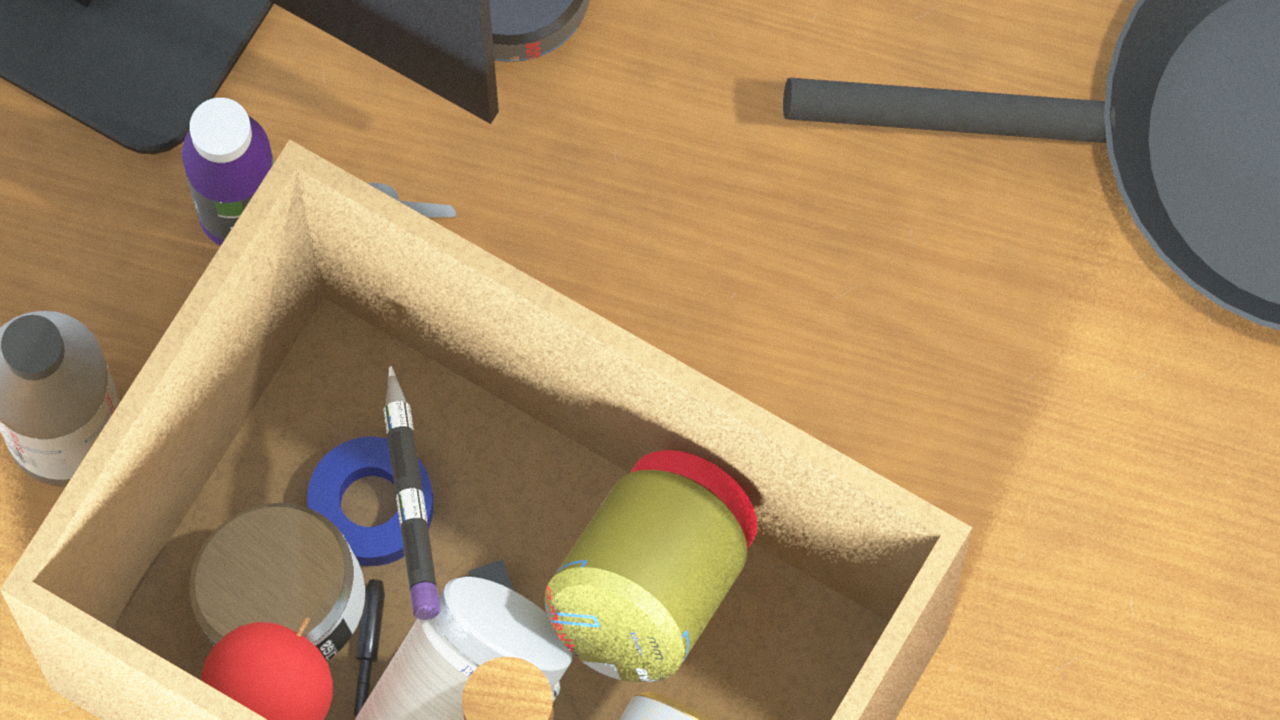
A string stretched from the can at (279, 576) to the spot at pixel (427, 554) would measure 11 cm.
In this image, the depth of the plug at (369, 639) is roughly 267 cm.
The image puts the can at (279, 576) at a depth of 263 cm.
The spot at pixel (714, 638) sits 268 cm from the camera.
